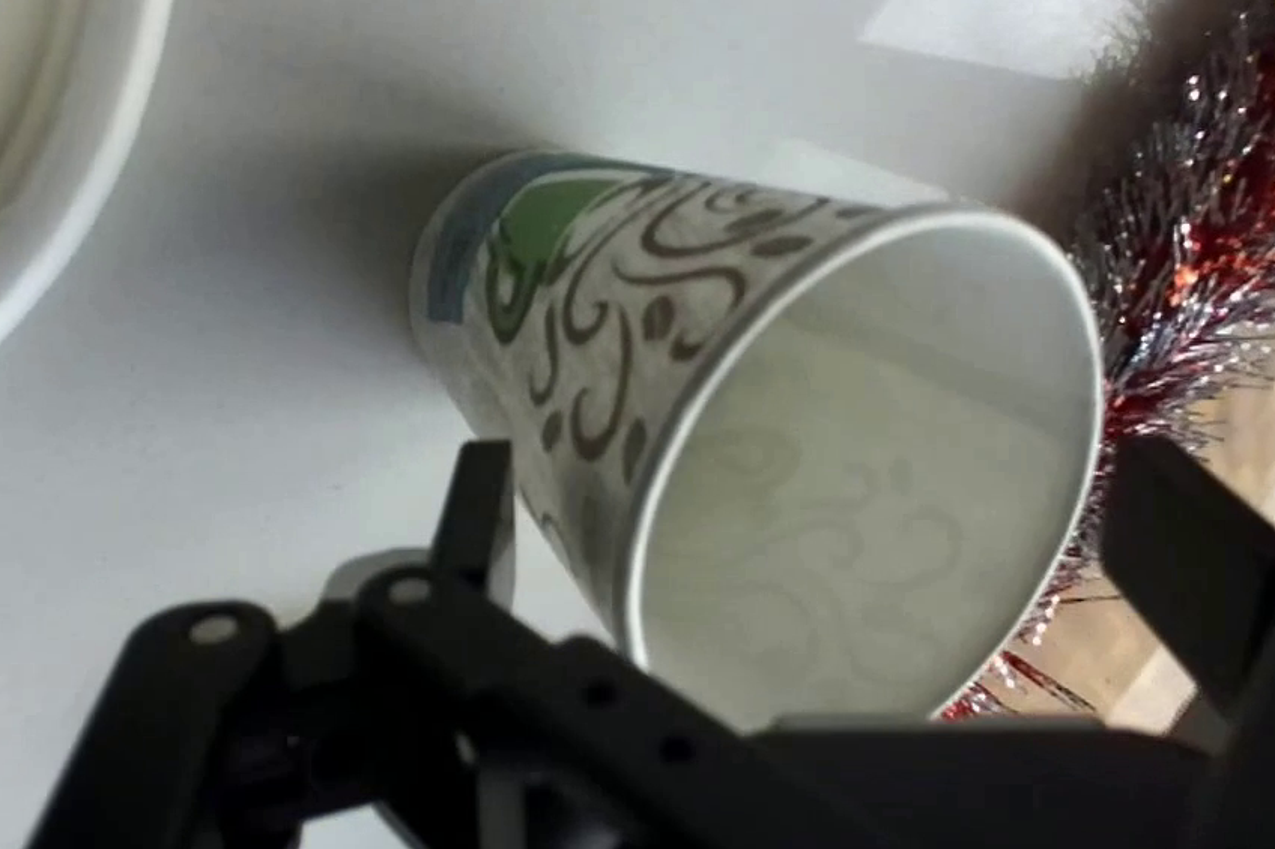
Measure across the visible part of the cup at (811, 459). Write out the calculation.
Real span ≈ 10.3 cm
Edge pixels: (468, 419), (1085, 491)
Span in the image = sqrt((1085 - 468)^2 + (491 - 419)^2) = 621 px
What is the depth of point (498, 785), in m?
0.096
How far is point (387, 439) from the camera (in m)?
0.246
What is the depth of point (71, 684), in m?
0.231
